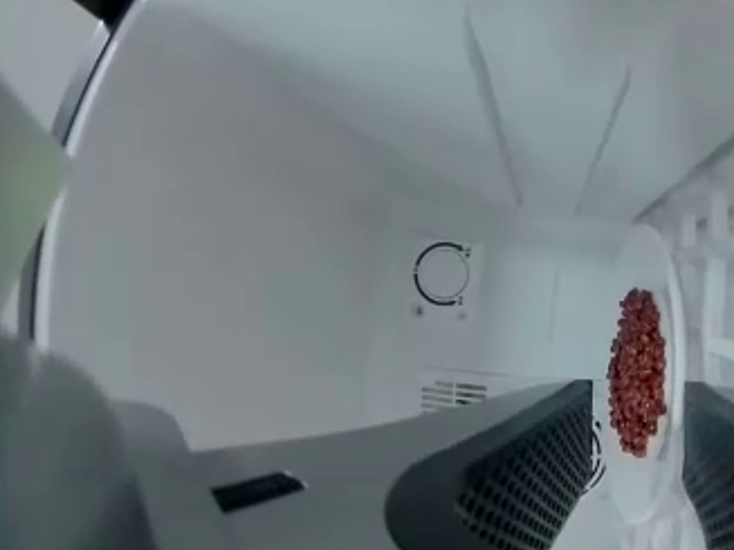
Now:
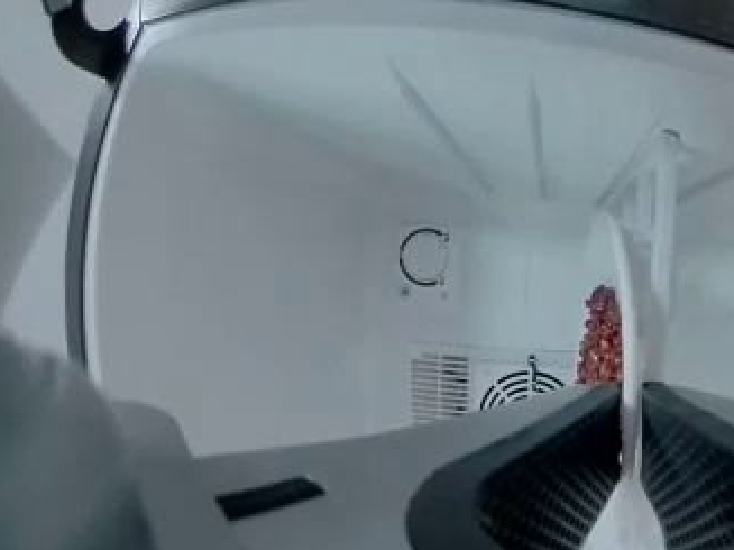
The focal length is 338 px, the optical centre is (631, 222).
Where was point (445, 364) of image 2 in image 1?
[460, 393]
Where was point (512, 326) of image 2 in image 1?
[535, 353]
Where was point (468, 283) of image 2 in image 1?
[488, 305]
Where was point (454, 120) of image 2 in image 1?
[512, 99]
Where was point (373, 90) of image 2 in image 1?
[425, 52]
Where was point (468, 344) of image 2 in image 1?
[485, 371]
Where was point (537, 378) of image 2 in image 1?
hidden
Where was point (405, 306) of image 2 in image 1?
[417, 327]
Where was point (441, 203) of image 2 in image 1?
[463, 215]
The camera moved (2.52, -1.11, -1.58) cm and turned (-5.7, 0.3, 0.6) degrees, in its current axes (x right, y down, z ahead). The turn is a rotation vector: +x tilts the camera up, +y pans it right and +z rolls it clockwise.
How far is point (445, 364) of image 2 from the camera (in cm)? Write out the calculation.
In image 1: (460, 393)
Lens distortion: too large to triangulate
Depth ≈ 24.0 cm
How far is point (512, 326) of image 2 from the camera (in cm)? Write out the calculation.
In image 1: (535, 353)
Lens distortion: too large to triangulate
Depth ≈ 25.6 cm
